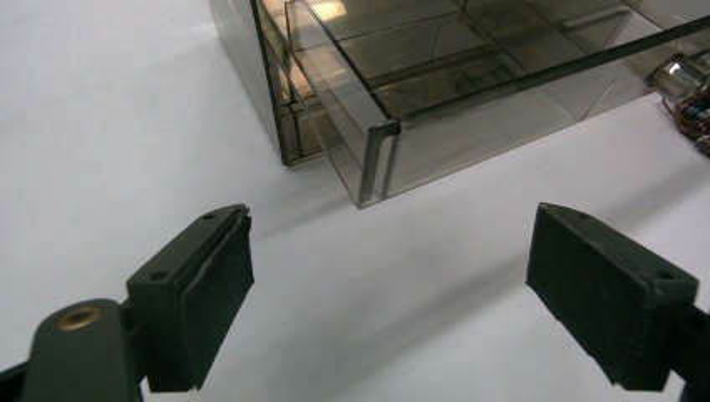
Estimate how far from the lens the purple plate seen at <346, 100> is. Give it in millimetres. I'd need a view that shows the purple plate, and this one doesn't.
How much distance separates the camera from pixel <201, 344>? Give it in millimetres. I'd say 70mm.
